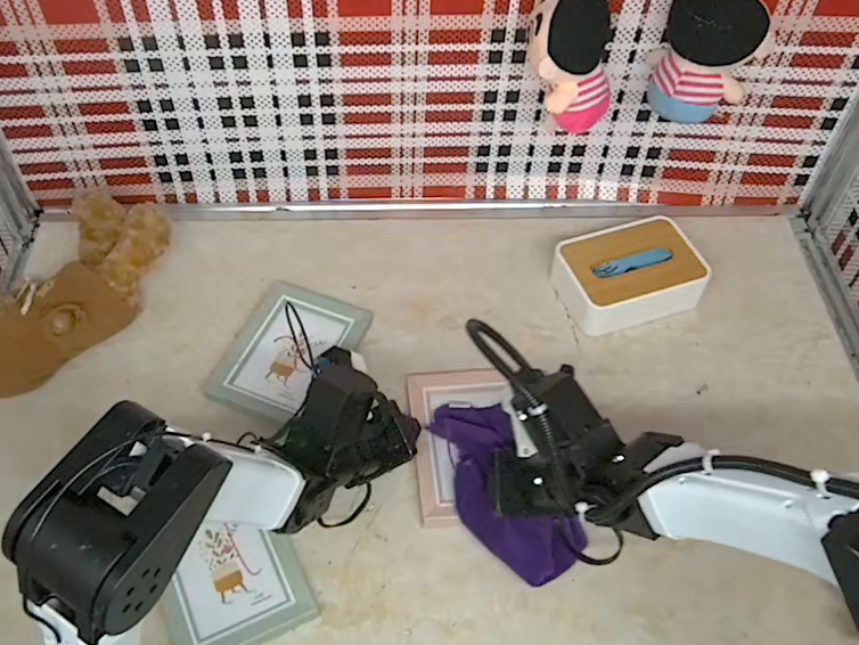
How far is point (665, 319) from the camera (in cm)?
110.1
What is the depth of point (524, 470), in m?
0.824
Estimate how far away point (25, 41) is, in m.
1.055
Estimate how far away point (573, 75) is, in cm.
99.2
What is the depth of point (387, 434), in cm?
88.7
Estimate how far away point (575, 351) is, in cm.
108.7
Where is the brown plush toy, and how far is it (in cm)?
(22, 337), 98.1 cm
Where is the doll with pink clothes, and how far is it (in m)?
(571, 31), 0.949 m
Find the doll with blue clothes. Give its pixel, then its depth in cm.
(717, 26), 94.0 cm
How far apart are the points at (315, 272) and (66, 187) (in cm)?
40.8
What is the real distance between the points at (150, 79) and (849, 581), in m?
0.970
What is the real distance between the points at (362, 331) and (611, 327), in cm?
32.3
